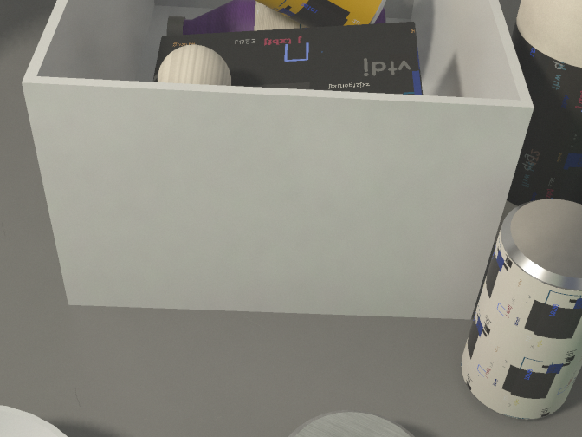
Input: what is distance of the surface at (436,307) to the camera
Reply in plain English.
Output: About 53.8 centimetres.
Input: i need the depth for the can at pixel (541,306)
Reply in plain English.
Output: Close to 42.3 centimetres.
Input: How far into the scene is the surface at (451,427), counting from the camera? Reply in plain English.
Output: I'd say 48.7 centimetres.
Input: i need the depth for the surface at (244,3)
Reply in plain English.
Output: 69.7 centimetres from the camera.
